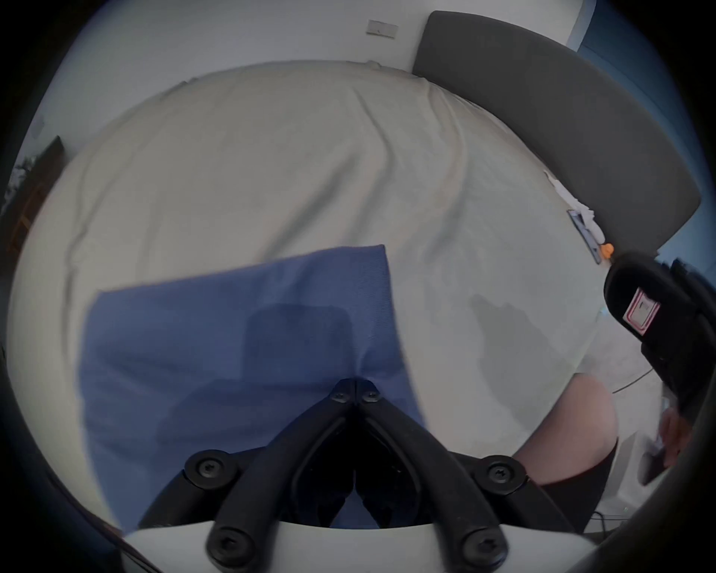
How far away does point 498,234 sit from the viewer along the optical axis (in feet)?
0.67

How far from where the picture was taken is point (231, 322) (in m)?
0.12

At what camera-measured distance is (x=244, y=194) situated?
0.522 feet

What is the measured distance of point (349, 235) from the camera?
0.519 ft

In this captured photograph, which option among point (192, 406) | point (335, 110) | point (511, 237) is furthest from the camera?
point (335, 110)

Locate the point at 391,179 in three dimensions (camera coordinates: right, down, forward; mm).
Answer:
(35, -112, 201)

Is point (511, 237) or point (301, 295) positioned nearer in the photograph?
point (301, 295)

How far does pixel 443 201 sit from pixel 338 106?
0.896 feet

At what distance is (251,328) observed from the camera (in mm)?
122

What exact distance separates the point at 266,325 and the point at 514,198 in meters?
0.37

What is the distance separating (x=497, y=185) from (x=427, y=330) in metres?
0.28

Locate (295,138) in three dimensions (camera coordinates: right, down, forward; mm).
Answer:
(-77, -183, 212)

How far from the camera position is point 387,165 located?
0.21 m

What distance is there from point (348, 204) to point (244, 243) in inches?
3.56

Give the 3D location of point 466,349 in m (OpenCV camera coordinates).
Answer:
(0.079, 0.046, 0.138)

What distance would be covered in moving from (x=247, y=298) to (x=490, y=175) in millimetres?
371

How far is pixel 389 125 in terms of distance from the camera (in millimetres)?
271

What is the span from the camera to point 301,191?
0.17 m

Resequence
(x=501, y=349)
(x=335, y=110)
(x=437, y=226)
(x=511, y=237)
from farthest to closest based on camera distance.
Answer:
(x=335, y=110) → (x=511, y=237) → (x=437, y=226) → (x=501, y=349)

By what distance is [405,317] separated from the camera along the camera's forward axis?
0.14 meters

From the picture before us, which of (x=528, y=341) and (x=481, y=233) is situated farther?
(x=481, y=233)

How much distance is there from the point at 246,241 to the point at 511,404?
0.24m

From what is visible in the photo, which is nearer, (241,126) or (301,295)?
(301,295)
